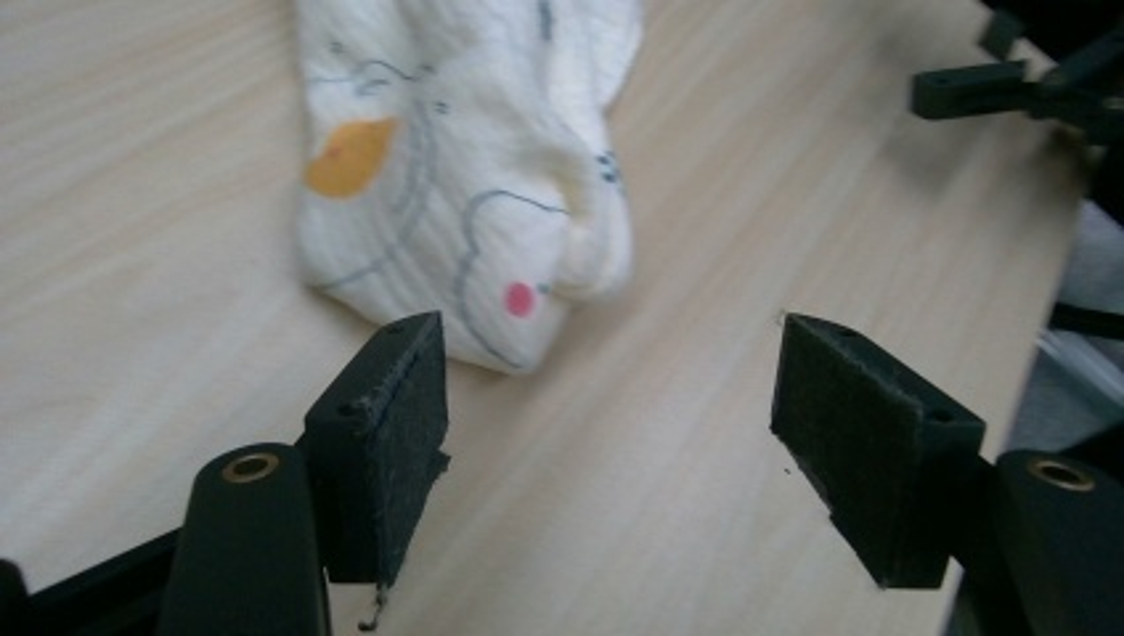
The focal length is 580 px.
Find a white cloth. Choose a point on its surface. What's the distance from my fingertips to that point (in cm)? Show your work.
Where the fingertips would meet: pixel (611, 356), depth ≈ 11.4 cm
White cloth: pixel (462, 221), depth ≈ 14.8 cm
Forward = object depth − fingertip depth = 14.8 − 11.4 = 3.4 cm
Right of the fingertips ≈ -3.5 cm
Down from the fingertips ≈ -3.2 cm
Total distance = √(forward² + right² + down²) = √(3.4² + (-3.5)² + (-3.2)²) = 5.8 cm
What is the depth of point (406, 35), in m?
0.176
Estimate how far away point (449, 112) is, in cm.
14.9
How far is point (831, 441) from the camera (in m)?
0.087
